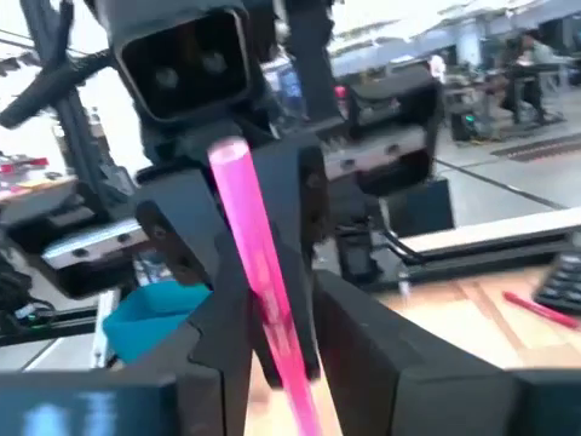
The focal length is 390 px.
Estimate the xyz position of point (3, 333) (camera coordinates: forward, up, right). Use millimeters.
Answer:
(616, -197, -487)

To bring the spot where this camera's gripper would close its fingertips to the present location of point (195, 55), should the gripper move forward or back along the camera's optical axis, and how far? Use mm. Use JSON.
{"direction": "forward", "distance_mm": 30}

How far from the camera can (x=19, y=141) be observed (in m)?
4.32

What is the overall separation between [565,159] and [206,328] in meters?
4.67

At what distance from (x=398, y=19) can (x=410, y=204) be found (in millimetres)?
3625

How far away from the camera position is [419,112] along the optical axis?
175 mm

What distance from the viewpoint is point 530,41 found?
5120 millimetres

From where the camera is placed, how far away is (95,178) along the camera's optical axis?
1.801ft

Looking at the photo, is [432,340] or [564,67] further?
[564,67]

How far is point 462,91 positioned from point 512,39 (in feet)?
2.76

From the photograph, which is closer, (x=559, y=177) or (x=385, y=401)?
(x=385, y=401)

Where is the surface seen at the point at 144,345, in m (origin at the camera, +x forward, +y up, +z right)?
(0.473, -0.159, -0.182)

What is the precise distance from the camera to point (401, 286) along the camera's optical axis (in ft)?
1.79

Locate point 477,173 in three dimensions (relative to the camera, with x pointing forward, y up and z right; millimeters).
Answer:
(4054, 436, 1829)

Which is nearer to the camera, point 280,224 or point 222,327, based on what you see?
point 222,327

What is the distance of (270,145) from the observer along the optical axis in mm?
146

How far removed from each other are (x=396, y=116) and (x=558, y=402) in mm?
156

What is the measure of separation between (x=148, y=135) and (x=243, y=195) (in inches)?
3.81

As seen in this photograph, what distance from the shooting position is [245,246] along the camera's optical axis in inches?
3.35

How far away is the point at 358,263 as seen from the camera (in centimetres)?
56.4

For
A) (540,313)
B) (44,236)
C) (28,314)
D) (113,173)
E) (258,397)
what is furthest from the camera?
(28,314)

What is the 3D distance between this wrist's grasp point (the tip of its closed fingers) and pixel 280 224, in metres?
0.03

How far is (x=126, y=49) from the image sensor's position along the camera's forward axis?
0.412 feet

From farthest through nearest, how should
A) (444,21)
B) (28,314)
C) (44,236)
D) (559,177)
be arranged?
(444,21) → (559,177) → (28,314) → (44,236)

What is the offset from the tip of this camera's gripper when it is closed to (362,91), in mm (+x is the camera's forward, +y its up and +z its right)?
(51, 68, 29)

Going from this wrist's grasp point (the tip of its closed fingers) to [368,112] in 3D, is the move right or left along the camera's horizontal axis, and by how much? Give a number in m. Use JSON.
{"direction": "right", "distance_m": 0.034}
